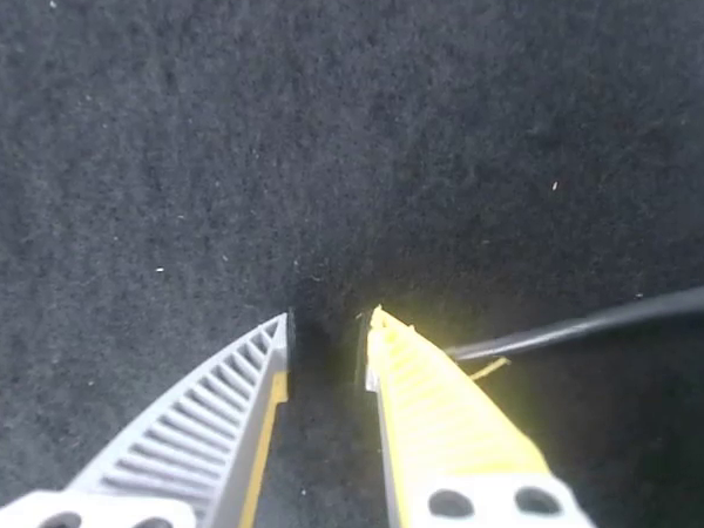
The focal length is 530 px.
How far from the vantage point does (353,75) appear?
0.115 m

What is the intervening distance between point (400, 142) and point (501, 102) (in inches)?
0.92

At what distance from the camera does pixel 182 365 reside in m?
0.124

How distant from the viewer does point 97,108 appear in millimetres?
117

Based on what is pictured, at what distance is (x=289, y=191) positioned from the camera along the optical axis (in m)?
0.119

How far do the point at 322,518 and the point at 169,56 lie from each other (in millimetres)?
111

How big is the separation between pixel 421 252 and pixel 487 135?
0.029 m

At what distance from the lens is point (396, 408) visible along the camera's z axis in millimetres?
90

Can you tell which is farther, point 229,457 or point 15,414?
point 15,414

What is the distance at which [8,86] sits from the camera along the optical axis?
0.116 metres

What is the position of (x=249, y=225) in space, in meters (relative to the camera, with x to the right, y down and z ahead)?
(-0.023, -0.009, 0.120)

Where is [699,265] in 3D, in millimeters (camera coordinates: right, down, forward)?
(77, 0, 120)

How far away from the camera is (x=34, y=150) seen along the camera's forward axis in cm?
11.8

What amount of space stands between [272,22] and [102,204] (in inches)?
2.16

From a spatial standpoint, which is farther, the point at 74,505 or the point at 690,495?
the point at 690,495

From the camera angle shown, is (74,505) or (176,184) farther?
(176,184)

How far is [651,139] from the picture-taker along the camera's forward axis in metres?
0.116

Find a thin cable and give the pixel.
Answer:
(609, 318)
